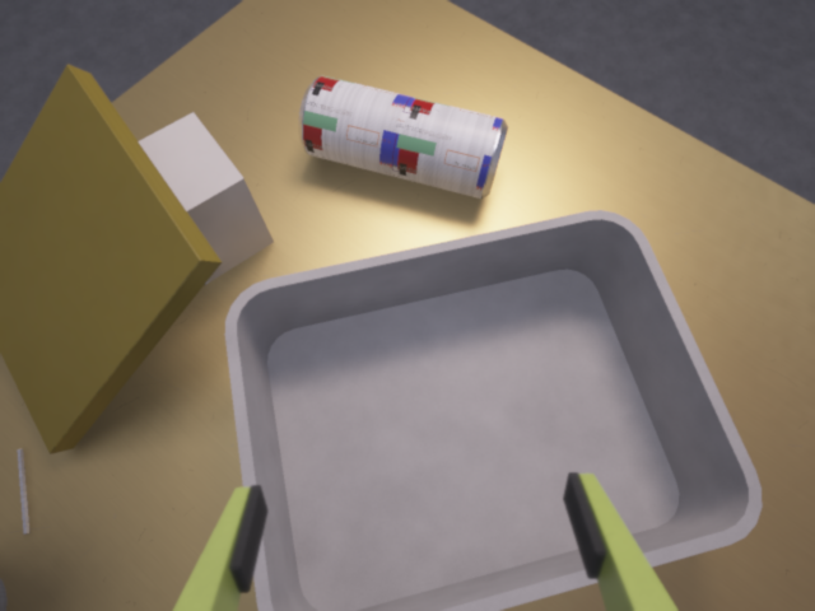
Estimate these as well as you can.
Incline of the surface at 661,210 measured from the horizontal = 0 deg
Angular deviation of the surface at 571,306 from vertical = 90 deg
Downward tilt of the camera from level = 68 deg
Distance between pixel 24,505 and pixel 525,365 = 29.7 centimeters
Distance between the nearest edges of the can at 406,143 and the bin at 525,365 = 5.0 centimeters
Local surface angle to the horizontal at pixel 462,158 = 46 deg
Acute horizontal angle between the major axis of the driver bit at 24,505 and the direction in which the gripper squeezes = 73 deg
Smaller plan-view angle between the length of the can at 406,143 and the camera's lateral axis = 17 deg
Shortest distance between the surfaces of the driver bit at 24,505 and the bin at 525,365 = 13.5 centimeters
